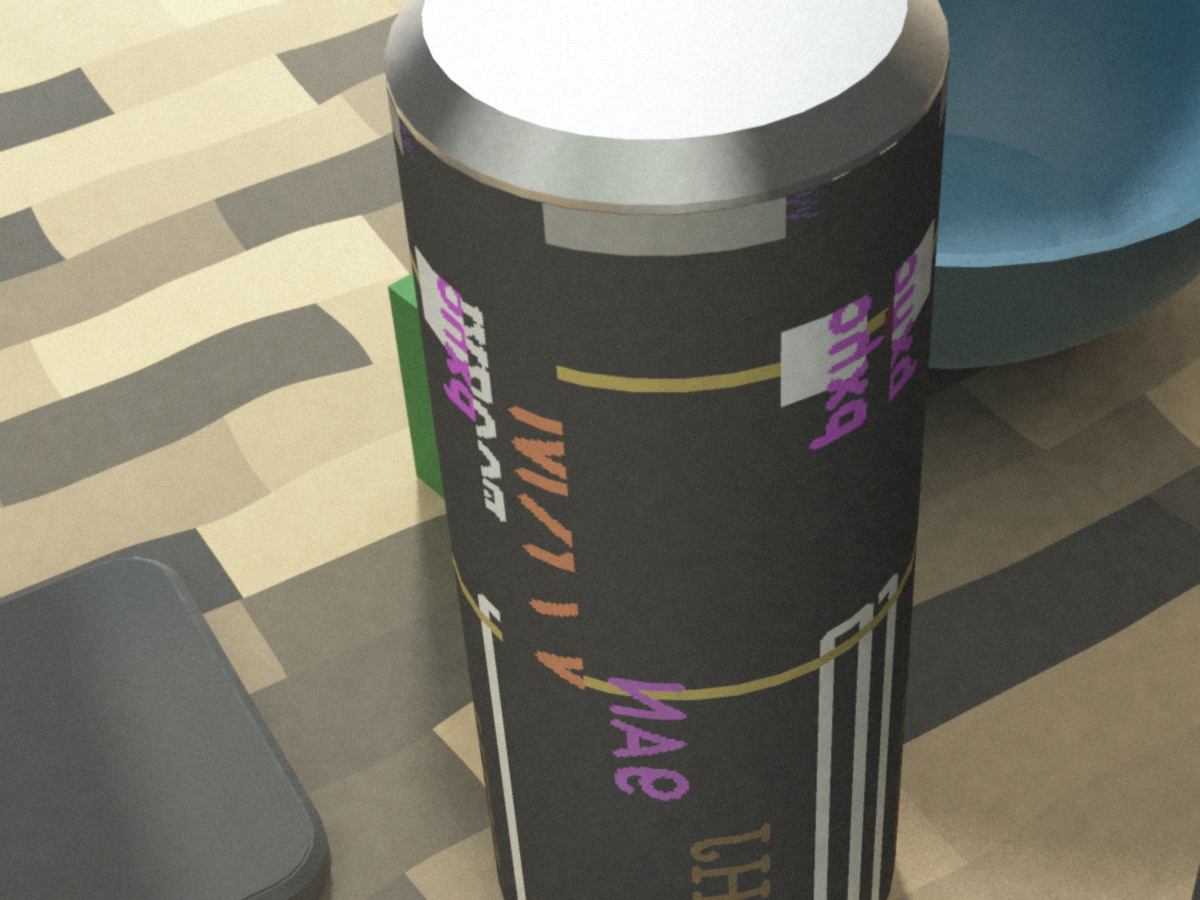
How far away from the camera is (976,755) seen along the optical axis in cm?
30.3

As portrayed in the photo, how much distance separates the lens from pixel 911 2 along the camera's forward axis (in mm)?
199

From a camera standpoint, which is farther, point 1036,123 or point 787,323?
point 1036,123

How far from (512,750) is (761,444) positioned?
0.203ft

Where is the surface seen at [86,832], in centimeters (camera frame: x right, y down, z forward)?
(-6.9, 5.2, 29.1)

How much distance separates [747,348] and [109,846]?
0.450ft

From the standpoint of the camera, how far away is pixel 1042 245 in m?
0.380

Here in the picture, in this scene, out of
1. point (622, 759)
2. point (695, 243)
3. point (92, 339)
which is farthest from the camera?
point (92, 339)

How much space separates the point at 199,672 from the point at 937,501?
0.117m

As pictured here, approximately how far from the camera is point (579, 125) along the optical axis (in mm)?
186

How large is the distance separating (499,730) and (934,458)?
0.401 ft

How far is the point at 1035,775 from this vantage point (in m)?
0.300

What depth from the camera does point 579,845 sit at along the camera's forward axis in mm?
250

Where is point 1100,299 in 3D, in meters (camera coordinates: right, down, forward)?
(0.075, -0.023, 0.322)

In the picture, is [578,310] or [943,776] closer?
[578,310]

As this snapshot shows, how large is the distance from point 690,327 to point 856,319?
17 millimetres

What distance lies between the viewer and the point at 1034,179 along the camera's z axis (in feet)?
1.293

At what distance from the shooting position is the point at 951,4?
40.6 cm

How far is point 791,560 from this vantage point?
0.709 ft

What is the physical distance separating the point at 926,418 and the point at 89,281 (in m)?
0.154

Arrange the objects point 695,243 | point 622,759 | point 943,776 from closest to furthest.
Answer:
1. point 695,243
2. point 622,759
3. point 943,776

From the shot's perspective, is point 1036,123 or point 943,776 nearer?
point 943,776

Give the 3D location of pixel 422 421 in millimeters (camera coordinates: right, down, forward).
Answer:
(-28, -4, 338)
